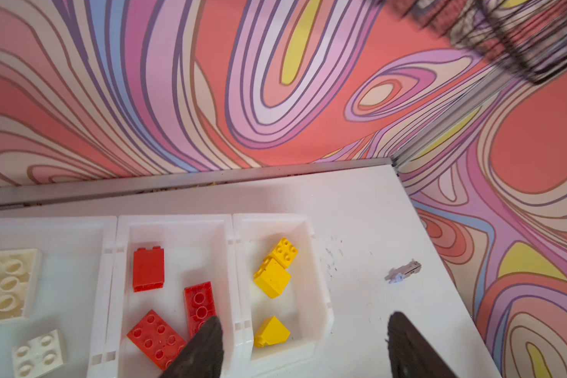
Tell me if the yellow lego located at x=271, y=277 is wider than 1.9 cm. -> yes
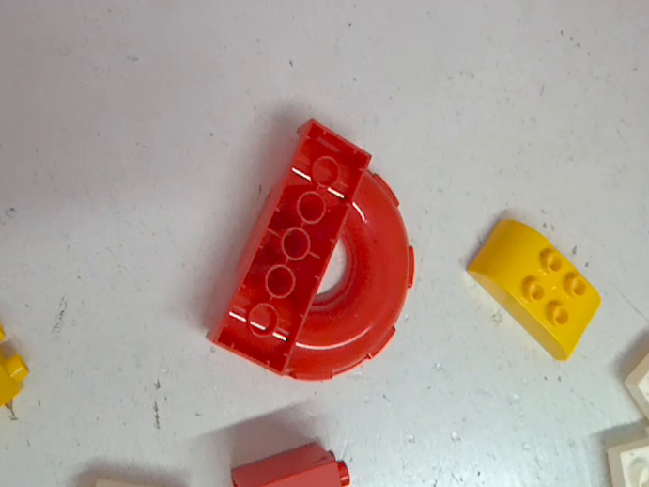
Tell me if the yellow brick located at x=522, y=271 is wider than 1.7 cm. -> yes
